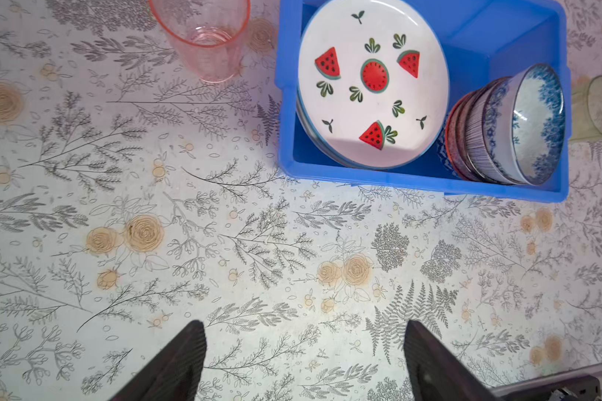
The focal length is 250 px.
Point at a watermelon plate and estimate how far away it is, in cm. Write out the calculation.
Position in the image: (372, 79)
Endpoints: (375, 59), (375, 92)
Size in pixels = 92 - 59 = 33 px
Actual size ≈ 4.1 cm
Distance from the camera = focal length · actual size / size in pixels = 250 · 4.1 / 33 = 31.1 cm
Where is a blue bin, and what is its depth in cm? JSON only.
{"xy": [384, 179], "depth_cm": 24.5}
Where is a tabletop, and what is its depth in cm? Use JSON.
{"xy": [268, 252], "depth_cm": 31.1}
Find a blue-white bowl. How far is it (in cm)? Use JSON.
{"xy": [530, 121], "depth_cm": 30.4}
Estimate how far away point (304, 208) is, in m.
0.33
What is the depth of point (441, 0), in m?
0.32
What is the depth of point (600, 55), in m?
0.49
